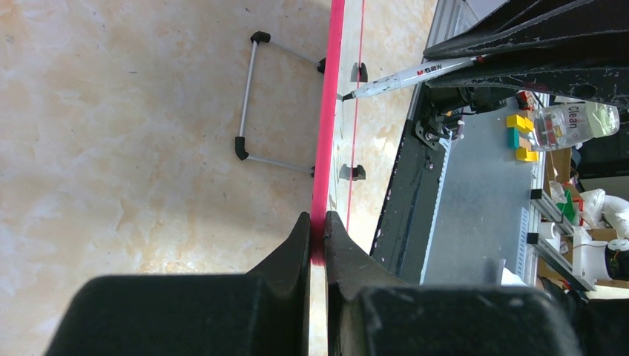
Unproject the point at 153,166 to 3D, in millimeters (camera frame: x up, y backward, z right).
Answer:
(11, -299, -156)

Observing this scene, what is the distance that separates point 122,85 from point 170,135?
0.192 ft

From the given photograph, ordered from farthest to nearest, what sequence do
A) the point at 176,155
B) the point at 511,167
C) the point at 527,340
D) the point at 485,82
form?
the point at 511,167
the point at 176,155
the point at 485,82
the point at 527,340

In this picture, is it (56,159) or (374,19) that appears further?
(374,19)

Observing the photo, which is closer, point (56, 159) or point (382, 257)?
point (56, 159)

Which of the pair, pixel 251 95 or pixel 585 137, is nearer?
pixel 251 95

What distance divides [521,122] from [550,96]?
0.368m

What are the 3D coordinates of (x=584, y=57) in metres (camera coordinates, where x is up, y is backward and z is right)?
(0.057, -0.150, 0.125)

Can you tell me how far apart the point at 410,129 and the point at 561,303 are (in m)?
0.814

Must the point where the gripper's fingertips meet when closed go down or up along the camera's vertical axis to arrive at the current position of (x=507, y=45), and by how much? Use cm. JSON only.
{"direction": "up", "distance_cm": 8.7}

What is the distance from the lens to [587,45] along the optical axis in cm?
14.7

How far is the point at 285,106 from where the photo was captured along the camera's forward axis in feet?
1.304

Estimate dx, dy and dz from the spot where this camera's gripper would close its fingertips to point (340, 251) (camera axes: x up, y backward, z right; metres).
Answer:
(-0.002, 0.054, 0.006)

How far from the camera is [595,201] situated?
8.694 ft

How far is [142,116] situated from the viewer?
29.7 cm

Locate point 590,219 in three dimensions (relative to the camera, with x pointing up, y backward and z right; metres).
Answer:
(-0.333, -2.566, 2.191)

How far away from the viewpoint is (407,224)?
1.708 feet

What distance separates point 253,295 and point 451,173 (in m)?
0.639

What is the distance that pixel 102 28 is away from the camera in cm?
28.4

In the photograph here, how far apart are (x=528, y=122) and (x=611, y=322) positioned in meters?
0.600

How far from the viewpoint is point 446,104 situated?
1.841 feet

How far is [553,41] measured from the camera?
15.1 cm

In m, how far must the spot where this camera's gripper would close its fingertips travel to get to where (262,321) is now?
0.116

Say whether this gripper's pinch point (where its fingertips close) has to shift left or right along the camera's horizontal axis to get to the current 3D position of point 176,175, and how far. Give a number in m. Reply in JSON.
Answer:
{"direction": "left", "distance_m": 0.139}

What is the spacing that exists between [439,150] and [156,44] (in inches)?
19.03

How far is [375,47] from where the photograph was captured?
52.0 centimetres

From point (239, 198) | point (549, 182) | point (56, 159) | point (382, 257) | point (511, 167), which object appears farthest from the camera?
point (549, 182)
